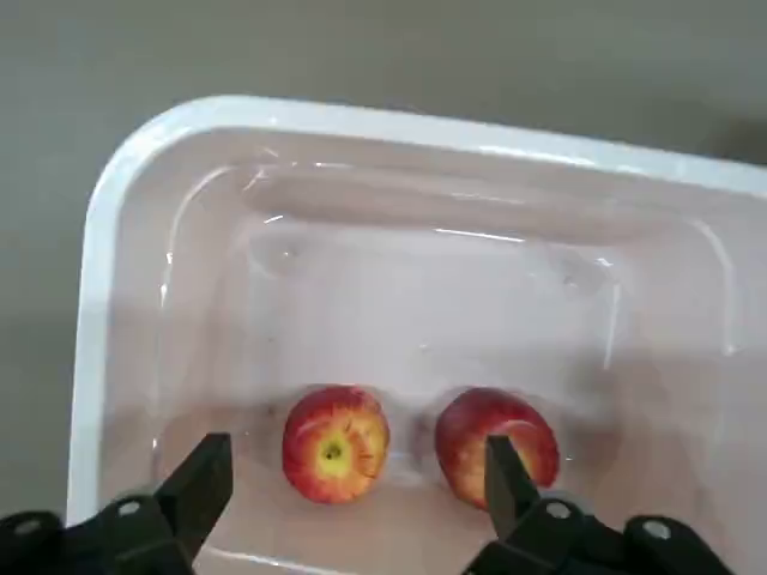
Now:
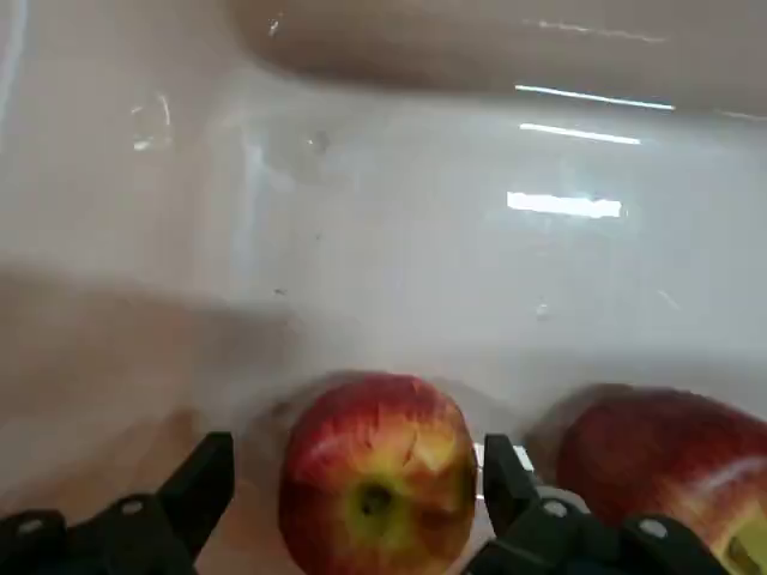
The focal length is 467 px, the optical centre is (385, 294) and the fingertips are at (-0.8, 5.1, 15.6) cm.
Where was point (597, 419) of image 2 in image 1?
[452, 407]
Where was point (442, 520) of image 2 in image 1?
[368, 458]
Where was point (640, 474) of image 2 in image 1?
[462, 433]
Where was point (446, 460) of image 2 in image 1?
[368, 428]
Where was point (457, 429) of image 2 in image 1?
[374, 413]
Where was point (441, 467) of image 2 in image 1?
[365, 432]
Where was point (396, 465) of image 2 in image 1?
[342, 433]
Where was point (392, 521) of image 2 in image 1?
[343, 461]
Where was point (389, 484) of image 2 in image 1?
[339, 443]
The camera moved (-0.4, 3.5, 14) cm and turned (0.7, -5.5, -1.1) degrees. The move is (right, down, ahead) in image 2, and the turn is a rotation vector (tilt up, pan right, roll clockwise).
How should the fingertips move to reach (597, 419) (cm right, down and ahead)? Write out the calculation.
Match in image 1: (452, 407)
Lens distortion: small
Without the rotation = (452, 407) rotated by (-0.7, 5.5, 1.1) degrees = (497, 417)
Disparity in x = 497 - 597 = -100 px
Pixels from centre = 497 - 385 = 112 px
Depth = (focal length × move right - pixels from centre × move ahead) / disparity = (467 × (-0.4) - 112 × 14) / (-100) = (-186.8 - 1568) / (-100) = -1754.8 / (-100) = 17.5 cm
Right of the camera = (x - centre x) × depth / focal length = (597 - 385) × 17.5 / 467 = 7.9 cm
Down from the camera = (y - centre y) × depth / focal length = (419 - 294) × 17.5 / 467 = 4.7 cm
From the fingertips = (right, down, depth) - fingertips = (7.9, 4.7, 17.5) - (-0.8, 5.1, 15.6) = (8.7, -0.4, 1.9) cm
Would the fingertips close on that exact spot? no
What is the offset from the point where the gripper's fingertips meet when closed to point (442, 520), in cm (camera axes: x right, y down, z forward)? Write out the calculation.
Match in image 1: (368, 458)
Lens distortion: small
Without the rotation = (368, 458) rotated by (-0.7, 5.5, 1.1) degrees = (410, 465)
Disparity in y = 465 - 520 = -55 px
Pixels from centre = 465 - 294 = 171 px
Depth = (focal length × move down - pixels from centre × move ahead) / disparity = (467 × 3.5 - 171 × 14) / (-55) = (1634.5 - 2394) / (-55) = -759.5 / (-55) = 13.8 cm
Right of the camera = (x - centre x) × depth / focal length = (442 - 385) × 13.8 / 467 = 1.7 cm
Down from the camera = (y - centre y) × depth / focal length = (520 - 294) × 13.8 / 467 = 6.7 cm
From the fingertips = (right, down, depth) - fingertips = (1.7, 6.7, 13.8) - (-0.8, 5.1, 15.6) = (2.5, 1.6, -1.8) cm
Would the fingertips close on that exact spot? maybe
